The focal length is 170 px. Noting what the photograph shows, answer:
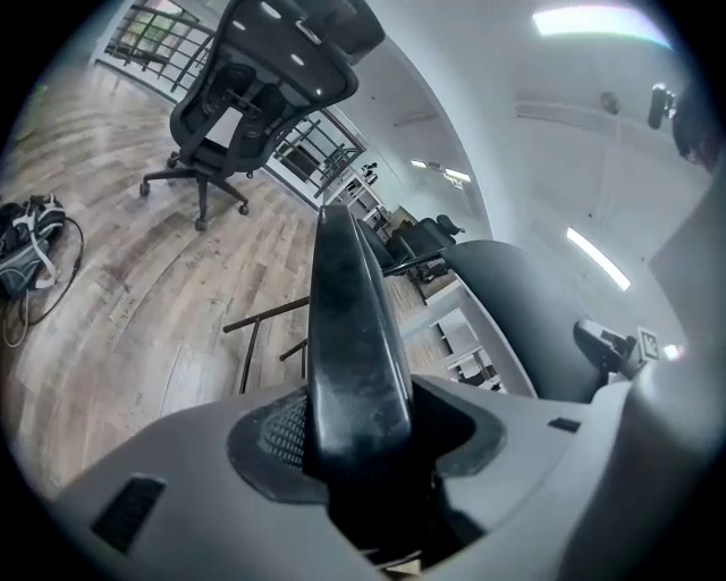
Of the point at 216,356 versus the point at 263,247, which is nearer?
the point at 216,356

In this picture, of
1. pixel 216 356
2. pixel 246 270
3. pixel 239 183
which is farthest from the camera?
pixel 239 183

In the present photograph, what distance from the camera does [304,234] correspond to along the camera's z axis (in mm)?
1504

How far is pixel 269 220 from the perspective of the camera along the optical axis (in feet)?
3.864

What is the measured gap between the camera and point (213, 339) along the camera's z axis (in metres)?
0.485

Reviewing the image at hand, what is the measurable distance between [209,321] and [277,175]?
80.60 inches

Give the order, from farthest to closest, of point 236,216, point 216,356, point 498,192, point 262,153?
point 498,192 > point 236,216 > point 262,153 > point 216,356

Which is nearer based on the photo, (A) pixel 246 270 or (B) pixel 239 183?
(A) pixel 246 270

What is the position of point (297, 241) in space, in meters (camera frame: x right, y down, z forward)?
(-0.564, -0.421, 1.339)

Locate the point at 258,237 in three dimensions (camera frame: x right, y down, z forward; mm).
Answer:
(-694, -349, 975)

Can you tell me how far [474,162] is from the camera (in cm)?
200.4

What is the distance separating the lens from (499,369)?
0.414 m

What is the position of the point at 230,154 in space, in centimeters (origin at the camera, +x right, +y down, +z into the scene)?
(-55.3, -56.2, 48.1)

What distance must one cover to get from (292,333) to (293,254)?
63.3 centimetres

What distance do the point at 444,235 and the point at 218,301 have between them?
1.771m

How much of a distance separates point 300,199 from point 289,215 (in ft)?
2.138

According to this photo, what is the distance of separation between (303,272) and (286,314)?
0.413m

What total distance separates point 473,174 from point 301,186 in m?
2.631

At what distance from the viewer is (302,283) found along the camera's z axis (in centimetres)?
108.7

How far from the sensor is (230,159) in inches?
19.59

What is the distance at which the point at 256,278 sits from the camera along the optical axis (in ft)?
2.642

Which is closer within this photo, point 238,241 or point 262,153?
point 262,153

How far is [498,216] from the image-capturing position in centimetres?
272.0
